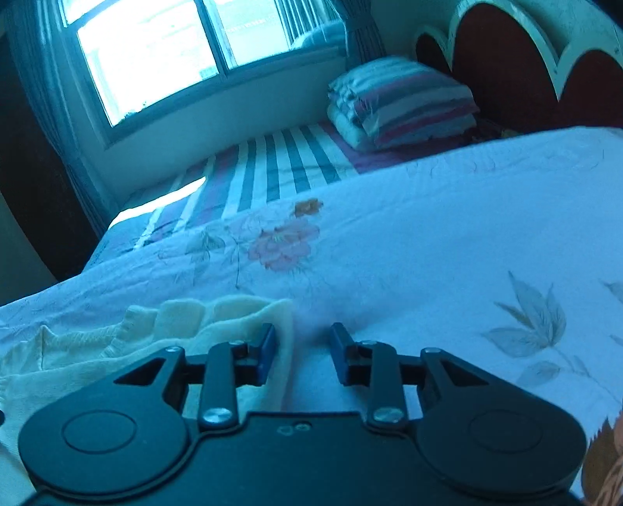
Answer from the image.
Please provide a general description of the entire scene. The view shows a bedroom in which a bed with a pale floral sheet fills the foreground, with a cream-coloured cloth item lying on its left side. Behind it is a second surface with striped bedding and stacked striped pillows, beneath a bright window with curtains. The dark jaws of a gripper extend into the view from the bottom edge.
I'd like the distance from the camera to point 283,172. 43.6 inches.
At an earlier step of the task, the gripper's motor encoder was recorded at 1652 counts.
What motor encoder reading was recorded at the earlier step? 1652 counts
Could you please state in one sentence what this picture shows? The picture shows a dark two-jawed gripper in front of a bed in a bedroom lit by daylight.
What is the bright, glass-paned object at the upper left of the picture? It is a window.
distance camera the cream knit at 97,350 7.7 inches.
